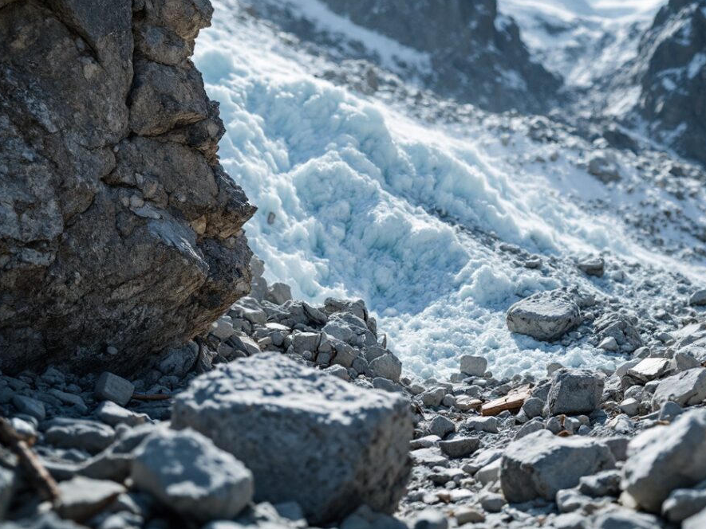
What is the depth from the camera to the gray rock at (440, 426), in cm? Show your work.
Edge pixels: (430, 421), (454, 432)
Actual size parallel to the image plane ≈ 25.1 cm
Size in the image = √((454 − 430)² + (432 − 421)²) = 26 px
Focal length ≈ 720 px
Distance from the camera = focal length × actual size ÷ size in the image = 720 × 25.1 ÷ 26 = 695.1 cm
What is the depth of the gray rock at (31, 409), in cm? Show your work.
Edge pixels: (12, 398), (46, 414)
Actual size parallel to the image plane ≈ 23.9 cm
Size in the image = √((46 − 12)² + (414 − 398)²) = 38 px
Distance from the camera = focal length × actual size ÷ size in the image = 720 × 23.9 ÷ 38 = 452.8 cm
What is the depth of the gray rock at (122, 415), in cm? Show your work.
Edge pixels: (100, 403), (149, 422)
Actual size parallel to the image plane ≈ 35.3 cm
Size in the image = √((149 − 100)² + (422 − 403)²) = 53 px
Distance from the camera = focal length × actual size ÷ size in the image = 720 × 35.3 ÷ 53 = 479.5 cm
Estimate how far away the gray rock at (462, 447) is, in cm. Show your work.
Edge pixels: (440, 450), (480, 441)
Actual size parallel to the image plane ≈ 36.1 cm
Size in the image = √((480 − 440)² + (450 − 441)²) = 41 px
Distance from the camera = focal length × actual size ÷ size in the image = 720 × 36.1 ÷ 41 = 634.0 cm
